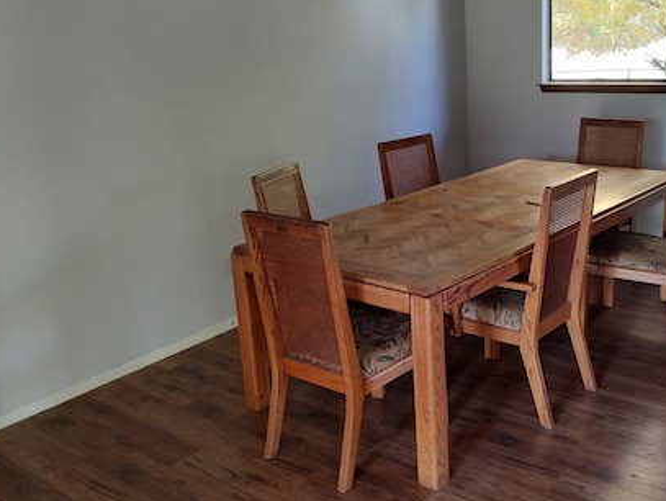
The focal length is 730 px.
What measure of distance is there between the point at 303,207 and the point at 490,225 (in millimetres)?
824

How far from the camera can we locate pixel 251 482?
2.46 m

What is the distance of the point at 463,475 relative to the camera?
7.80ft

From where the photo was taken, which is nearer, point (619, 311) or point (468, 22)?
point (619, 311)

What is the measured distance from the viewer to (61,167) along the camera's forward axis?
119 inches

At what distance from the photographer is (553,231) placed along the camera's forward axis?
2428 millimetres

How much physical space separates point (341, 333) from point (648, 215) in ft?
10.0

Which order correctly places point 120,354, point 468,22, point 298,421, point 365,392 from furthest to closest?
point 468,22
point 120,354
point 298,421
point 365,392

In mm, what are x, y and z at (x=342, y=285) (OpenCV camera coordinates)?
(32, 103, 2169)

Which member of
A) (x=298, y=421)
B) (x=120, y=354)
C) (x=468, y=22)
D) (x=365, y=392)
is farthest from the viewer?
(x=468, y=22)

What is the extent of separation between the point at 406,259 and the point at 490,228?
47cm

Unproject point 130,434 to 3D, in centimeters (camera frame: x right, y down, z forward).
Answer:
(-75, 69, 283)

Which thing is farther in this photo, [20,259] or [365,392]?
[20,259]

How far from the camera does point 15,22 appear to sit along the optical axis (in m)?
2.81

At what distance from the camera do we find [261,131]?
3.75m

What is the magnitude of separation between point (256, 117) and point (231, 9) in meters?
0.54

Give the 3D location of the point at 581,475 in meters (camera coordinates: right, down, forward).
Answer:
(0.80, 0.73, 2.31)

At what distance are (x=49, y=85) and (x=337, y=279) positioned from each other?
1.55 m

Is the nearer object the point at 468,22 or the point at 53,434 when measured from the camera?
the point at 53,434

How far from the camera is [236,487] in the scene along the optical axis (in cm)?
244

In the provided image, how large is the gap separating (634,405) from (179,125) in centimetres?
229

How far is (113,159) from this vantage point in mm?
3183

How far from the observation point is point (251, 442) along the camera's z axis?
2690mm
